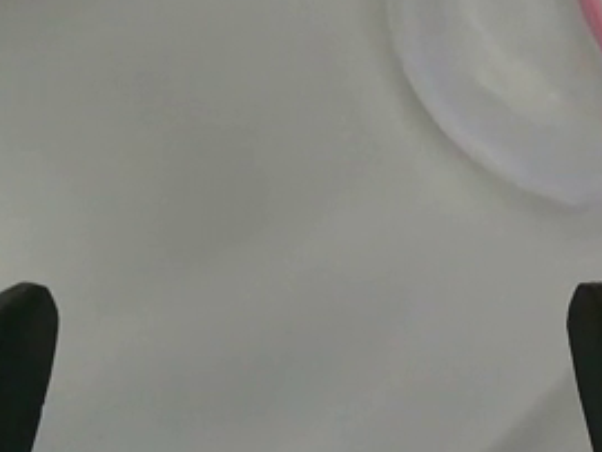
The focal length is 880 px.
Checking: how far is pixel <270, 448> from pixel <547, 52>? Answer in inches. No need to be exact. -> 8
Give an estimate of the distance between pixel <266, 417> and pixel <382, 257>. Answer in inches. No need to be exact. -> 4
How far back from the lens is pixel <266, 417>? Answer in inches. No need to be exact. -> 15
